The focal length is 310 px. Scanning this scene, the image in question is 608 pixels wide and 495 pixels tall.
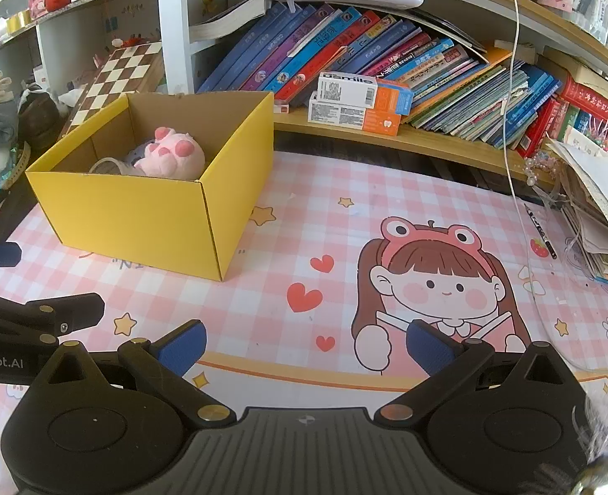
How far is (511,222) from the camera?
1.303 feet

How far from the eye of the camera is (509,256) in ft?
1.143

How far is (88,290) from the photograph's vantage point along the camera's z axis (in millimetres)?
274

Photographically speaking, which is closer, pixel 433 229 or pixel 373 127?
pixel 433 229

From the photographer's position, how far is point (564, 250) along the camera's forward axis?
0.365m

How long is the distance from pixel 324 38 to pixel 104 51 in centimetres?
56.5

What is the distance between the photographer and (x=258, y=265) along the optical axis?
1.034 ft

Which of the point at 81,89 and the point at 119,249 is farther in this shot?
the point at 81,89

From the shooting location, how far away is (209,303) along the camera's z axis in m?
0.280

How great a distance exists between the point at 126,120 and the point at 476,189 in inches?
22.19

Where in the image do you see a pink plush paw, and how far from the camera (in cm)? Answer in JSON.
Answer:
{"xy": [173, 152], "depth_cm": 33.6}

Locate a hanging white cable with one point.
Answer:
[505,123]

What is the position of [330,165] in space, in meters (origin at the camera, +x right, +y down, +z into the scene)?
(0.040, -0.123, 0.456)

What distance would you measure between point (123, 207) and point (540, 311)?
0.462 meters

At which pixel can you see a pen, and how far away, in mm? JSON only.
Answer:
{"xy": [541, 231], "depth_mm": 385}

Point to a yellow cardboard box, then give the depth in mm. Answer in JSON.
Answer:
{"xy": [144, 217], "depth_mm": 246}

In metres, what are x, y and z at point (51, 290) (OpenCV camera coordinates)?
(-0.290, 0.049, 0.266)

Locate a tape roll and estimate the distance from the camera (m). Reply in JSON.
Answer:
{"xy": [107, 165], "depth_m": 0.298}

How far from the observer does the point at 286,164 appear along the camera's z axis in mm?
449

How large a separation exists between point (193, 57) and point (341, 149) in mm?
312

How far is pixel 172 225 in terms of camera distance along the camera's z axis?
24.8 cm

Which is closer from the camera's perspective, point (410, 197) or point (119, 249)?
point (119, 249)
